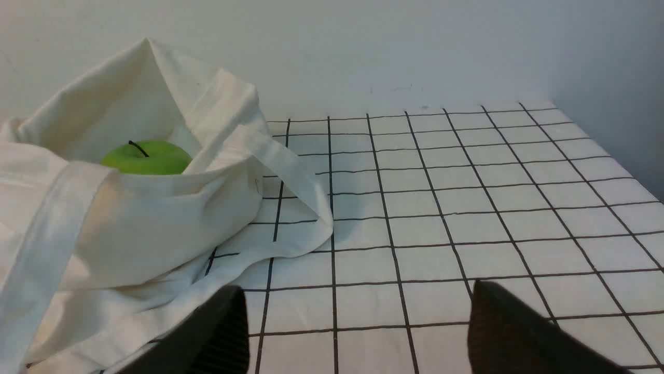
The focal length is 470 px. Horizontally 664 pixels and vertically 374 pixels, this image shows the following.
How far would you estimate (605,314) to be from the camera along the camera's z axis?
12.45 inches

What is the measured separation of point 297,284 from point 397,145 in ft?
0.769

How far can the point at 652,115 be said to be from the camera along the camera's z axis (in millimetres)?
618

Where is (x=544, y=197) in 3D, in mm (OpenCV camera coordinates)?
(196, 4, 432)

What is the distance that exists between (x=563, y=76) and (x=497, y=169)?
0.661 ft

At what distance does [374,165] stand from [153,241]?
9.72 inches

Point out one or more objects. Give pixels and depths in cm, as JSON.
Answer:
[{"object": "bag", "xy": [129, 218], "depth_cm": 29.1}]

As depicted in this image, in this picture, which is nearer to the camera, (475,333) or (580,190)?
(475,333)

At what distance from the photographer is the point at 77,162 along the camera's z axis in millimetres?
269

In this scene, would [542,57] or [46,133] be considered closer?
[46,133]

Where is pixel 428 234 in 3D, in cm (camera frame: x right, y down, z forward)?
(8.1, 3.5, 39.2)

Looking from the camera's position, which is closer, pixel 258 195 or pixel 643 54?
pixel 258 195

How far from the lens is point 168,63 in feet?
1.368

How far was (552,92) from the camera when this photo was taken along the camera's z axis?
0.596 meters

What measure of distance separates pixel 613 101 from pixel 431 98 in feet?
0.771

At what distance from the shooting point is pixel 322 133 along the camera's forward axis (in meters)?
0.549

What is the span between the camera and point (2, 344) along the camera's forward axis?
0.804 feet

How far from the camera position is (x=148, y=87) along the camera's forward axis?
422 mm
